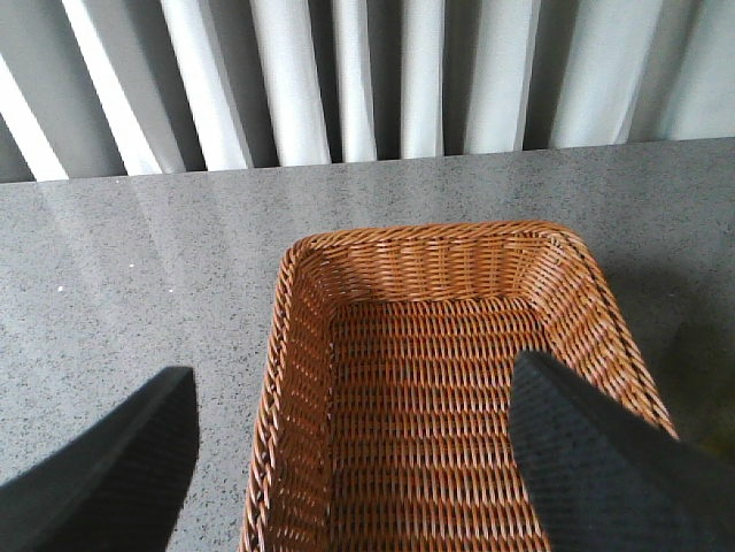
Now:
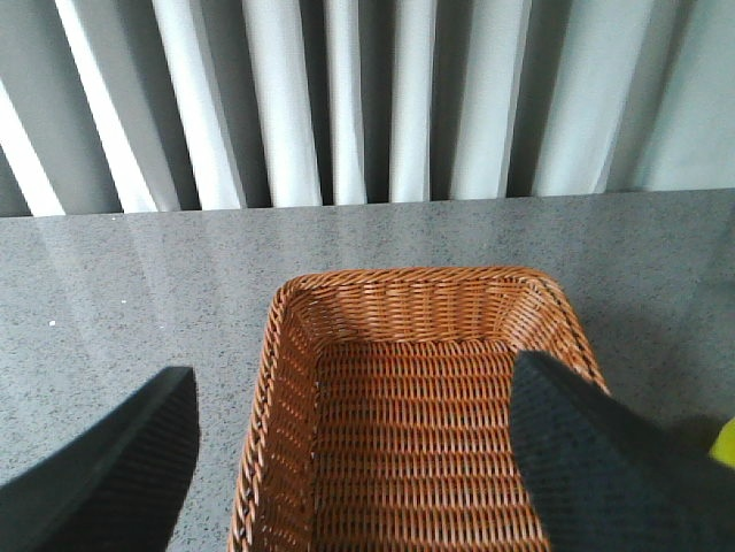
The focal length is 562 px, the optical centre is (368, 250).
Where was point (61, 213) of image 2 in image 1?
[64, 177]
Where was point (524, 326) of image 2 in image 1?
[545, 281]
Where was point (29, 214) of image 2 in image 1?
[32, 179]
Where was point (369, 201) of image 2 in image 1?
[379, 158]
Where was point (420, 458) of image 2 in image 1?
[440, 417]
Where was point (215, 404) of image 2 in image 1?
[228, 367]
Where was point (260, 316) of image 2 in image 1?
[270, 278]
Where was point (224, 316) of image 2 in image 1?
[234, 279]
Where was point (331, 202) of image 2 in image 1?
[340, 160]
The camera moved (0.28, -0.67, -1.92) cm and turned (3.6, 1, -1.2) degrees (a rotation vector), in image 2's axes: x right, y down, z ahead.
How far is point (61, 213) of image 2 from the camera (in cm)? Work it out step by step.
Same point in image 1: (64, 177)
Lens distortion: small
Without the rotation = (64, 177) rotated by (-3.6, -1, 1.2) degrees = (54, 206)
Shift in x = 54 - 61 = -7 px, too small to triangulate
Depth by eye ≈ 69.6 cm
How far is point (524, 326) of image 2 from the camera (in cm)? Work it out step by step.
Same point in image 1: (545, 281)
Lens distortion: small
Without the rotation = (545, 281) rotated by (-3.6, -1, 1.2) degrees = (534, 320)
Shift in x = 534 - 524 = 10 px
Pixels from centre = 534 - 368 = 166 px
Depth = (focal length × move right - pixels from centre × move ahead) / shift = (562 × 0.28 - 166 × (-1.92)) / 10 = (157.36 - (-318.72)) / 10 = 476.08 / 10 = 47.6 cm
